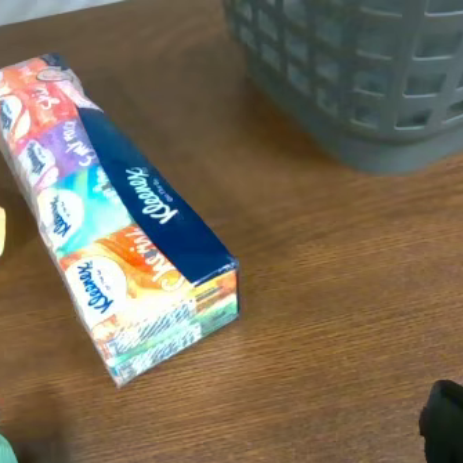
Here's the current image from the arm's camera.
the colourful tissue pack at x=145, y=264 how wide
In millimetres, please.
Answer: approximately 69 millimetres
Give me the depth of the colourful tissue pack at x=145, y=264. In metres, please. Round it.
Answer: approximately 0.21 metres
